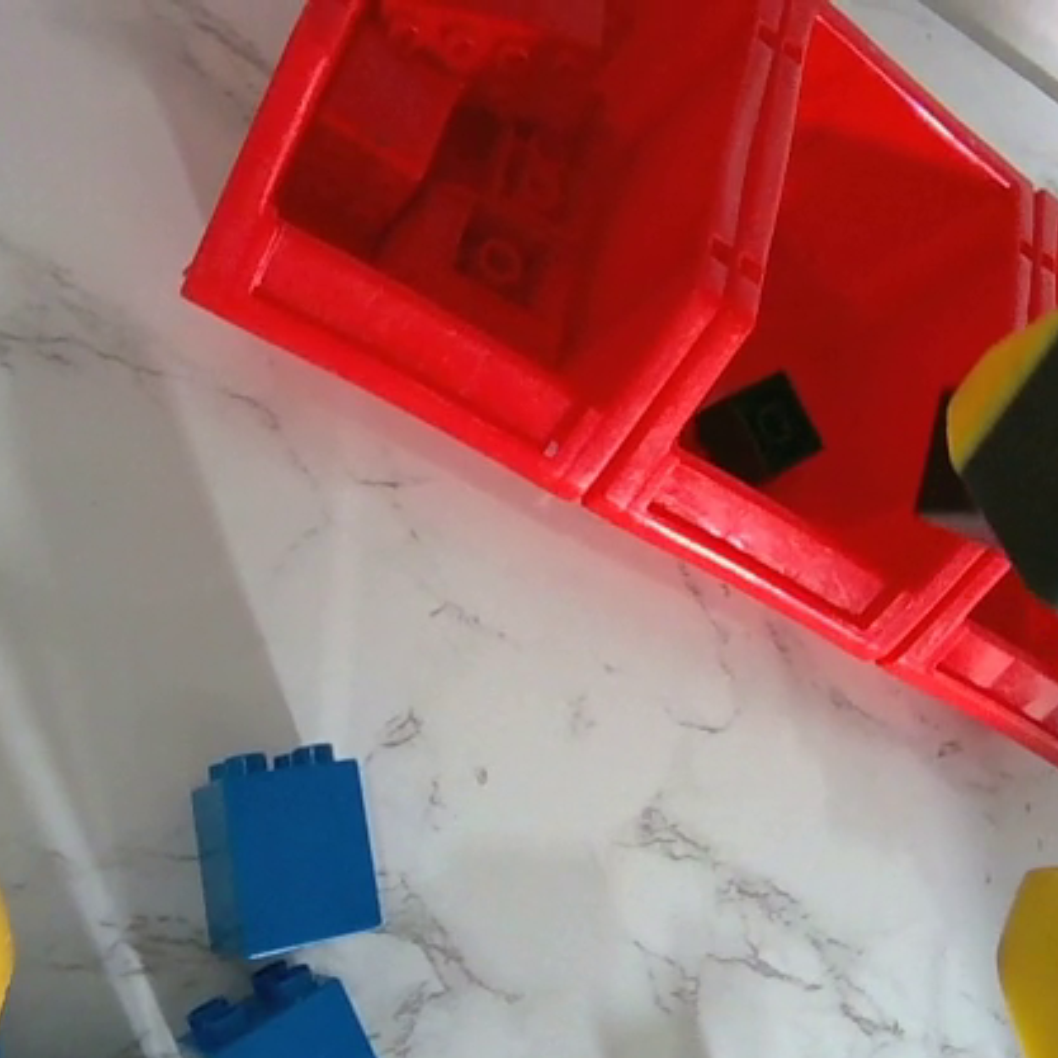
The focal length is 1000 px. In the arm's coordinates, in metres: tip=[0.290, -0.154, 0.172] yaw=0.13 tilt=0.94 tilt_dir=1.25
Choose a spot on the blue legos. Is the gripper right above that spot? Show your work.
Blue legos: at (287, 851)
Spot straight below the gripper: (150, 908)
Offset right in the image ≈ 0.021 m
Offset up in the image ≈ 0.012 m
Image right, in the arm's axes = (cos(yaw), sin(yaw)) = (cos(0.13), sin(0.13)) = (0.992, 0.130)
Image up, in the arm's axes = (-sin(yaw), cos(yaw)) = (-0.130, 0.992)
Move = offset right * image right + offset up * image up = 0.021 * (0.992, 0.130) + 0.012 * (-0.130, 0.992) = (0.019, 0.015) m
Target = tip + move = (0.290, -0.154) + (0.019, 0.015) = (0.309, -0.139) m
Length of the move = sqrt(0.019^2 + 0.015^2) = 0.024 m
Lined up (within 0.02 m)? 0.024 >= 0.02, so no
